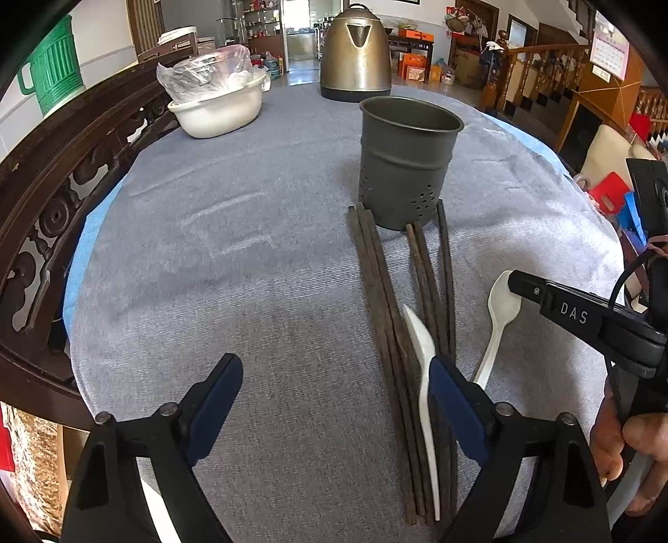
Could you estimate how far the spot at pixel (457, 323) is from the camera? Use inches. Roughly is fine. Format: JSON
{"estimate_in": 7}

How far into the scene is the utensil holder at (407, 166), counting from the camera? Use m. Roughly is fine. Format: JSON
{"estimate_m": 0.16}

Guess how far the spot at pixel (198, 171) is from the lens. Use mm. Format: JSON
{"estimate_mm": 290}

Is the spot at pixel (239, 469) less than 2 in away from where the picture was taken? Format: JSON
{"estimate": false}

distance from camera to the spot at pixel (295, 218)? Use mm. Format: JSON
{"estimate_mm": 229}

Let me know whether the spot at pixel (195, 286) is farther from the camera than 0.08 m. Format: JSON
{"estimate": true}

